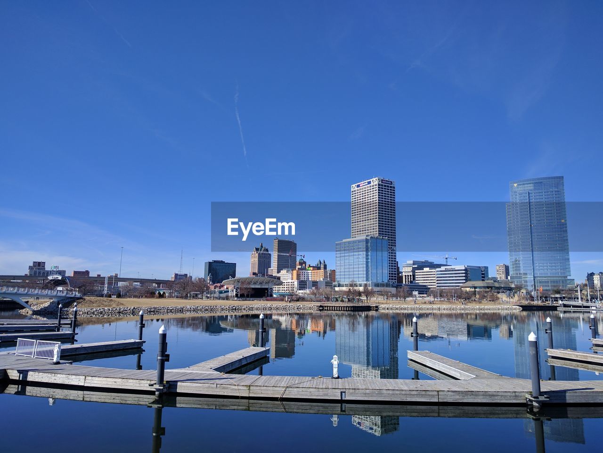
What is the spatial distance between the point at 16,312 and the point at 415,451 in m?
83.1

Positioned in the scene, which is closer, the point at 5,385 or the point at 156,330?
the point at 5,385

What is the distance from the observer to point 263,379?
57.8 feet

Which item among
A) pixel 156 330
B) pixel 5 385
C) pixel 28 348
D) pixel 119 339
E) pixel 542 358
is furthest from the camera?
pixel 156 330

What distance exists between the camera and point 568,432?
1366 centimetres

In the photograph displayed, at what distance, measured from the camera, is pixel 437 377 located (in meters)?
22.4

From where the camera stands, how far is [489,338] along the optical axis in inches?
1750

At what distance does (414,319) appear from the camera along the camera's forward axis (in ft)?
94.8

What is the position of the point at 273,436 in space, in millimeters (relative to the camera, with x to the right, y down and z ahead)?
(-951, 7122, 13164)

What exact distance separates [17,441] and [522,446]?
16.3 m

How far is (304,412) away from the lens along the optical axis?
605 inches

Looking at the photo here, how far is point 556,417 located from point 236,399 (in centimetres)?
1249

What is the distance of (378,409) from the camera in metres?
15.5

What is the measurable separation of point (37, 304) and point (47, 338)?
159ft

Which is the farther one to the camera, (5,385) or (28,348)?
(28,348)

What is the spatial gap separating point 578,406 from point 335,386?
9.68m

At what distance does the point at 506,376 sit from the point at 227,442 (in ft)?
53.0

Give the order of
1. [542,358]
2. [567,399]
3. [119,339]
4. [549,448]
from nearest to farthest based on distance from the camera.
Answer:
1. [549,448]
2. [567,399]
3. [542,358]
4. [119,339]

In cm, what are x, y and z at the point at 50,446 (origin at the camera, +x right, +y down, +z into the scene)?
(-788, 687, 1216)

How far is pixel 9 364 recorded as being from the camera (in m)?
20.1

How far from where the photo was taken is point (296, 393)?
1608cm

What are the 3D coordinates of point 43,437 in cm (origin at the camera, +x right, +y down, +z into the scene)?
(-856, 698, 1287)

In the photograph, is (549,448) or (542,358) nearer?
(549,448)
